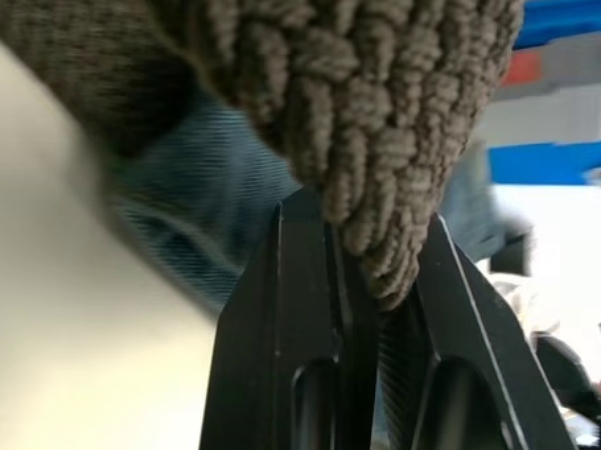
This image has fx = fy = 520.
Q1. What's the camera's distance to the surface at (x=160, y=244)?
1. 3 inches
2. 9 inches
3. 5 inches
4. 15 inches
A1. 3.

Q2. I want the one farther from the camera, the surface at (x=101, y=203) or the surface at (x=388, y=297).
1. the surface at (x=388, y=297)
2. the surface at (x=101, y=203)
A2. 2.

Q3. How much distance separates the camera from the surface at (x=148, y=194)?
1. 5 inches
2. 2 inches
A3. 1.

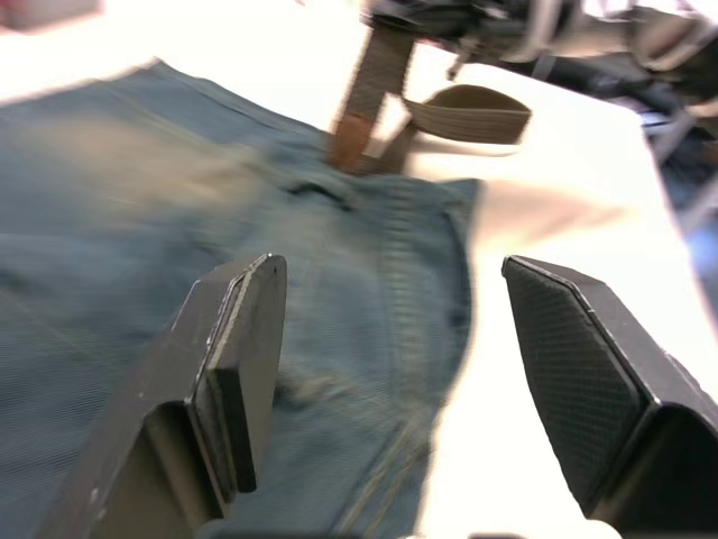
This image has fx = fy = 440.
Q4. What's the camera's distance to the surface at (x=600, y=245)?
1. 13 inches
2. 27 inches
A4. 1.

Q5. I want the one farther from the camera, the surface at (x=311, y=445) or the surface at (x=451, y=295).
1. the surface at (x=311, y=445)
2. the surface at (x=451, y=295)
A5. 2.

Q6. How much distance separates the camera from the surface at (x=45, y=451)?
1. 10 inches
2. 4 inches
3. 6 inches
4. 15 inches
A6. 3.

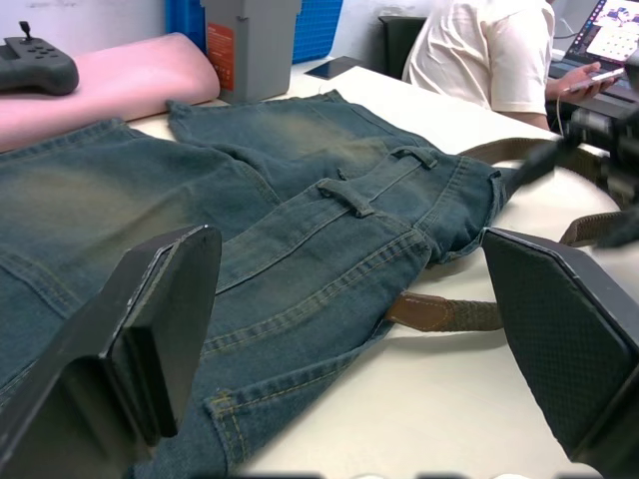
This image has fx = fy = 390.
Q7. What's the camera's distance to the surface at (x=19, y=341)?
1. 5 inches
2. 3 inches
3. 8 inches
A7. 3.

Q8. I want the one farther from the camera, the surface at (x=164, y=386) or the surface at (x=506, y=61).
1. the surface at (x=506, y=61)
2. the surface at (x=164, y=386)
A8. 1.

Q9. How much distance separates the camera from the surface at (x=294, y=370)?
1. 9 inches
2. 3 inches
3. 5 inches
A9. 1.

